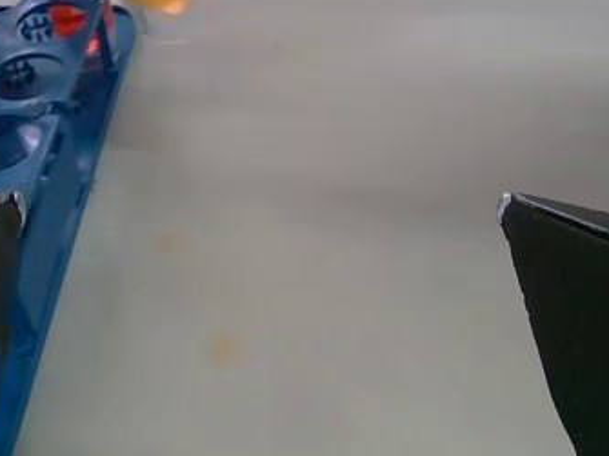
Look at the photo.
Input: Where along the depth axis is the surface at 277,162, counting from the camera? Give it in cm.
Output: I'd estimate 27.5 centimeters.
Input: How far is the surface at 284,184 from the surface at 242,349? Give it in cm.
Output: Looks like 7.1 centimeters.
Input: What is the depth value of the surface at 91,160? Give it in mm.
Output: Close to 265 millimeters.
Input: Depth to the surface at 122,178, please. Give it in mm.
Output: 272 millimeters, roughly.
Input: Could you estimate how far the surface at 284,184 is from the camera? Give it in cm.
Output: 26.7 centimeters from the camera.
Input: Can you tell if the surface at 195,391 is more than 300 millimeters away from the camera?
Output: nope
